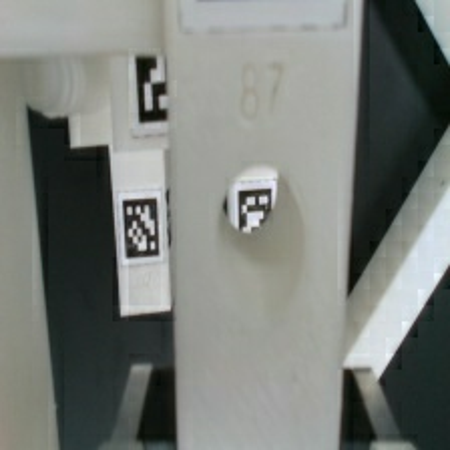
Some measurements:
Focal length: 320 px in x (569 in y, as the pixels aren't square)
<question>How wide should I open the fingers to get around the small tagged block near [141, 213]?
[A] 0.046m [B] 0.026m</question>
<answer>[B] 0.026m</answer>
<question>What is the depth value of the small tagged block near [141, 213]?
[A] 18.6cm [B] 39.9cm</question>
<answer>[A] 18.6cm</answer>
